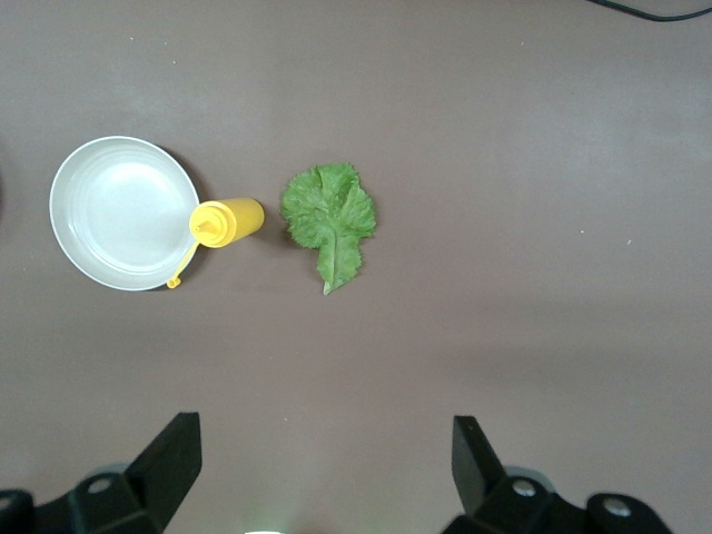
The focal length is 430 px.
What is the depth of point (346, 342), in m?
0.602
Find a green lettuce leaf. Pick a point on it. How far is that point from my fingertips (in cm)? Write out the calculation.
Where the fingertips would meet: at (330, 425), depth ≈ 16.4 cm
Green lettuce leaf: at (327, 210), depth ≈ 55.2 cm
Forward = object depth - fingertip depth = 55.2 - 16.4 = 38.8 cm
Right of the fingertips ≈ -2.9 cm
Down from the fingertips ≈ -13.4 cm
Distance = √(forward² + right² + down²) = √(38.8² + (-2.9)² + (-13.4)²) = 41.2 cm
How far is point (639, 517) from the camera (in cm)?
9.2
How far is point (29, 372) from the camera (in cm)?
62.3
